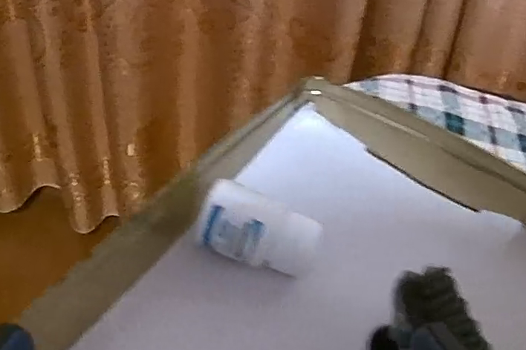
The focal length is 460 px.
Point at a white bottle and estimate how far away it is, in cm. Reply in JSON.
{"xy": [243, 225], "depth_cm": 21.7}
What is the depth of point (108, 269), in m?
0.188
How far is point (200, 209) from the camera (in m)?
0.244
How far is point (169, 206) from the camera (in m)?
0.212
